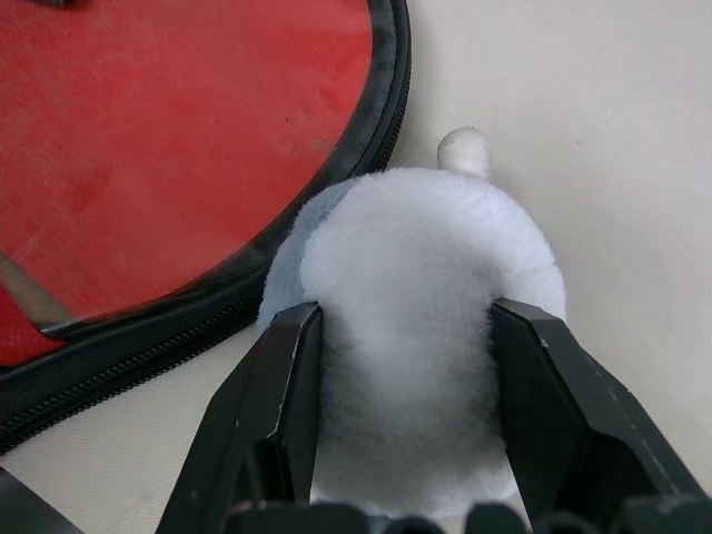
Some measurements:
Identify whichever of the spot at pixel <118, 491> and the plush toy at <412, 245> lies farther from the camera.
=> I'd go with the spot at pixel <118, 491>.
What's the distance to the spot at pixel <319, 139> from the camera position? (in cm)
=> I'd estimate 14.9 cm.
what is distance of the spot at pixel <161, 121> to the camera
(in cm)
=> About 14.7 cm from the camera.
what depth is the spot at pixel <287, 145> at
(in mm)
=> Its depth is about 148 mm.
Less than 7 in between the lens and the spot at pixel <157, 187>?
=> yes
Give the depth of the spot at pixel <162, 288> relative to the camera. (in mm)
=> Maybe 128 mm.
